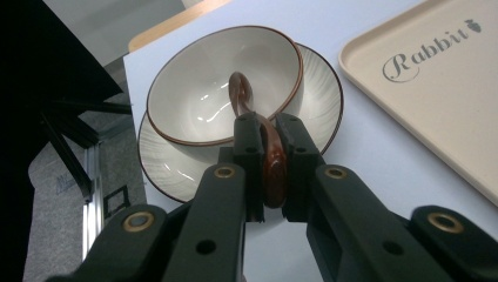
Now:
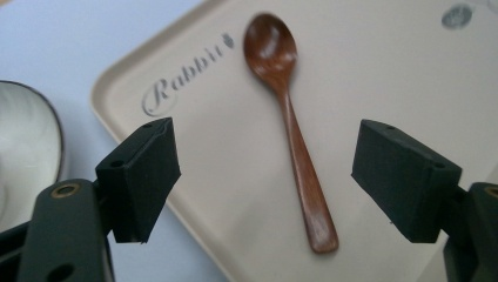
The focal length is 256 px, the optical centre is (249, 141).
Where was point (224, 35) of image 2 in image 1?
[468, 21]
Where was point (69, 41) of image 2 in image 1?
[301, 20]
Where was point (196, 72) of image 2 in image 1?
[438, 50]
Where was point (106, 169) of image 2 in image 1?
on the gripper
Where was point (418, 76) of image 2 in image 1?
out of view
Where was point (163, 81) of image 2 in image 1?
[402, 55]
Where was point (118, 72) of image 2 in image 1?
[358, 44]
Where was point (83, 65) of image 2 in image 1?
[317, 38]
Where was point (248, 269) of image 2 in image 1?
out of view
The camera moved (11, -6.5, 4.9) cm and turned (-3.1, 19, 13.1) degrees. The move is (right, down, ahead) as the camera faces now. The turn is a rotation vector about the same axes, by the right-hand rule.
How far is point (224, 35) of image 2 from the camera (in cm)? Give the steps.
Same point in image 1: (468, 21)
Lens distortion: small
With the camera's turn undone = (468, 21) rotated by (3.1, -19, -13.1) degrees = (327, -5)
Shift in x = 327 - 224 = 103 px
Pixels from centre = 327 - 249 = 78 px
Depth = (focal length × move right - pixels from centre × move ahead) / shift = (256 × 11 - 78 × 4.9) / 103 = (2816 - 382.2) / 103 = 2433.8 / 103 = 23.6 cm
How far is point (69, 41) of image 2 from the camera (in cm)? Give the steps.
Same point in image 1: (301, 20)
Lens distortion: small
With the camera's turn undone = (301, 20) rotated by (3.1, -19, -13.1) degrees = (185, 3)
Shift in x = 185 - 69 = 116 px
Pixels from centre = 185 - 249 = -64 px
Depth = (focal length × move right - pixels from centre × move ahead) / shift = (256 × 11 - (-64) × 4.9) / 116 = (2816 - (-313.6)) / 116 = 3129.6 / 116 = 27.0 cm
